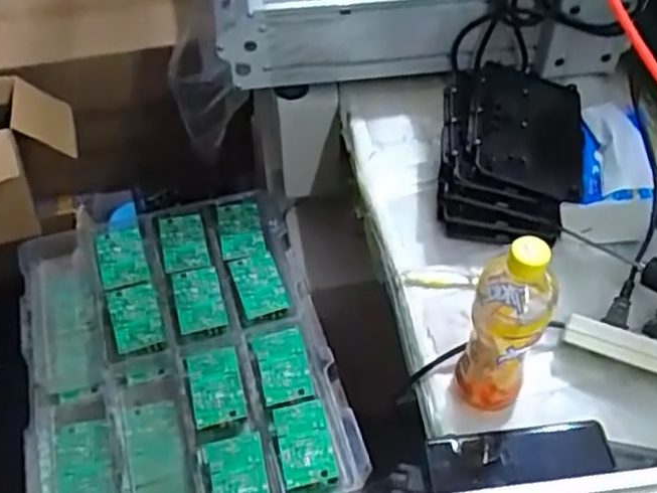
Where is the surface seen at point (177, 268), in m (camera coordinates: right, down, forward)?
(-0.205, 0.030, 0.971)

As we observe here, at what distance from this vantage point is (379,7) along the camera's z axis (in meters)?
0.888

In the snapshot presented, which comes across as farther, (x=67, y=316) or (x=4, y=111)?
(x=4, y=111)

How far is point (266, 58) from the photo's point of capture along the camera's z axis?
90.1cm

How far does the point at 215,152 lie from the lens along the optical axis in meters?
1.357

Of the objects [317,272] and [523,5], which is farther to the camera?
[317,272]

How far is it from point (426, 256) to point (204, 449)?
0.343 m

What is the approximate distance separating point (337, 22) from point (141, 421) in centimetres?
55.0

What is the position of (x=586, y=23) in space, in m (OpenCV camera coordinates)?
(0.330, -0.285, 0.882)

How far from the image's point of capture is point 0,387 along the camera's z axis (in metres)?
1.278

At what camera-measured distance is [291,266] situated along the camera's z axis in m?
1.018

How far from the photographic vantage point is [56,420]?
0.875 meters

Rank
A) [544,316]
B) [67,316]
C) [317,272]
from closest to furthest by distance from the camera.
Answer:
[544,316] < [67,316] < [317,272]

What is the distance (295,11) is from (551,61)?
1.140 feet

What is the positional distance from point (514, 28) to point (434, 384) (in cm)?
48.3

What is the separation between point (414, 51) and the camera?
0.940 m

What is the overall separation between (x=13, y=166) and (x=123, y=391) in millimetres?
404

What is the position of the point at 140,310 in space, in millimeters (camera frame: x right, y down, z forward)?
(-244, 83, 927)

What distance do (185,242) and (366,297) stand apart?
1.016 feet

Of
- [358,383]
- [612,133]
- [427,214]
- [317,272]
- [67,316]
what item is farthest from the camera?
[317,272]

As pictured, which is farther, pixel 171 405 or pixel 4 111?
pixel 4 111

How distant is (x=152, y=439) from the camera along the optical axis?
2.810ft

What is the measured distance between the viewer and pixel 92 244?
99.0 cm
